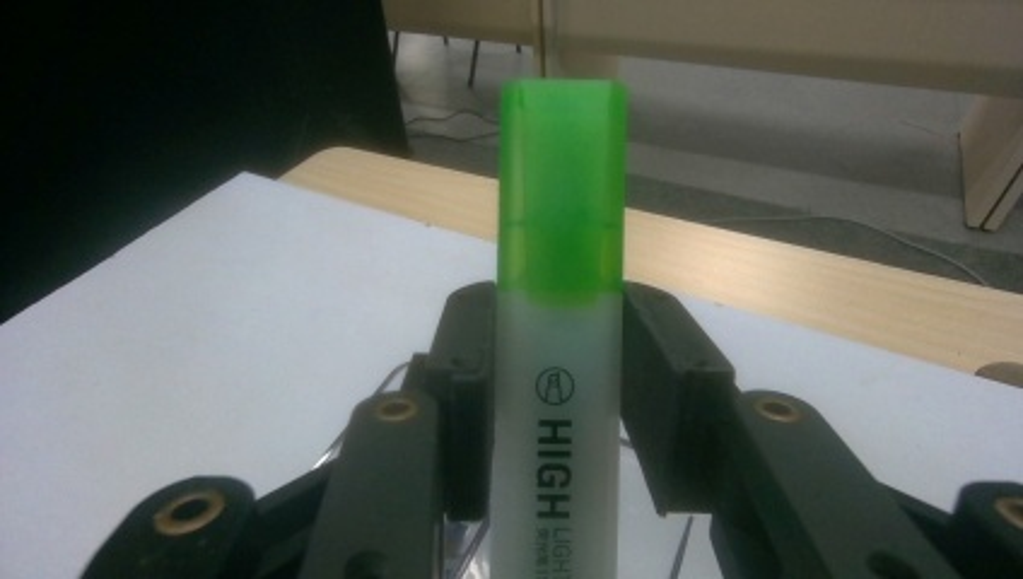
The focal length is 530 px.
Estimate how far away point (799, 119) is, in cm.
181.1
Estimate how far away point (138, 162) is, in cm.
79.9
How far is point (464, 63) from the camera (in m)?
2.383
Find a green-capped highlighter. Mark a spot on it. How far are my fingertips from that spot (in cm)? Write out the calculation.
Where the fingertips would meet: pixel (552, 320), depth ≈ 11.2 cm
Green-capped highlighter: pixel (558, 300), depth ≈ 8.2 cm
Ahead = object depth - fingertip depth = 8.2 - 11.2 = -3.0 cm
Right of the fingertips ≈ -0.1 cm
Down from the fingertips ≈ -0.5 cm
Straight-line distance = sqrt(ahead^2 + right^2 + down^2) = sqrt((-3.0)^2 + (-0.1)^2 + (-0.5)^2) = 3.0 cm
